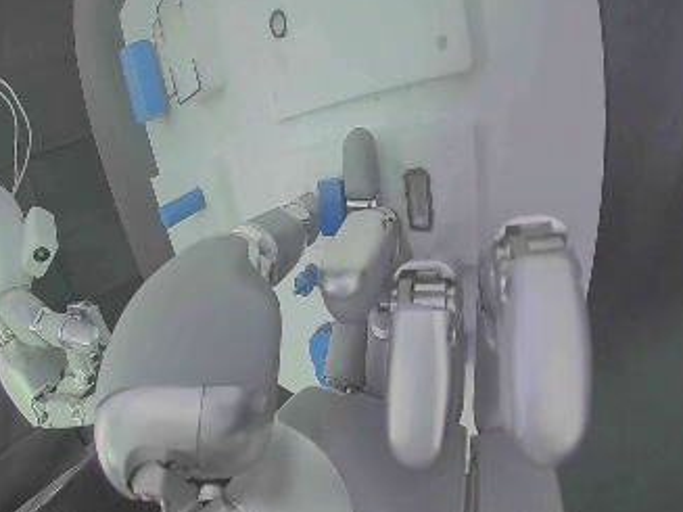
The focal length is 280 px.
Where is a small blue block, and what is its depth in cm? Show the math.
Pixel: (140, 67)
Edge pixels: (134, 42), (153, 117)
Size in the image = sqrt((153 - 134)^2 + (117 - 42)^2) = 77 px
True size ≈ 6.3 cm
Depth = focal length * true size / size in the image = 280 * 6.3 / 77 = 22.9 cm
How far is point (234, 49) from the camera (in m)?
0.163
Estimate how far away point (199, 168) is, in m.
0.233
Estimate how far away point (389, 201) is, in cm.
13.0
